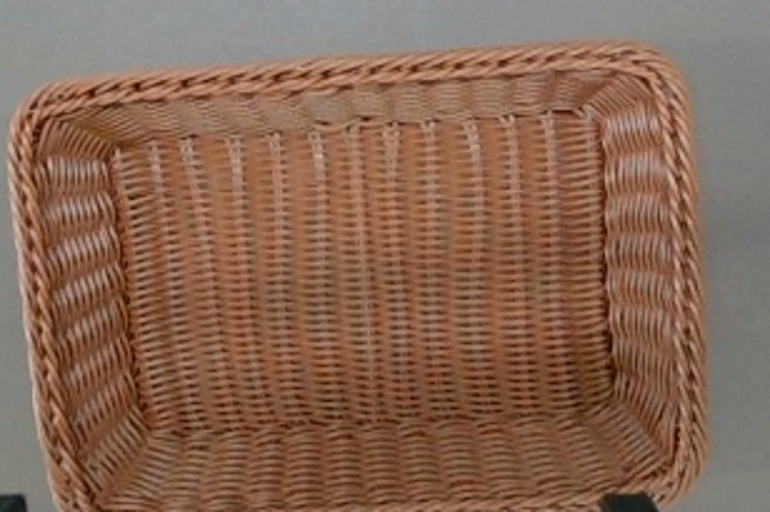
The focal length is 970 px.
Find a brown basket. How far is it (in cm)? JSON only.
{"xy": [351, 290], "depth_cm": 54.6}
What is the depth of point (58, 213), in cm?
50.8
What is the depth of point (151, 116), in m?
0.513
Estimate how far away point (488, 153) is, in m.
0.537
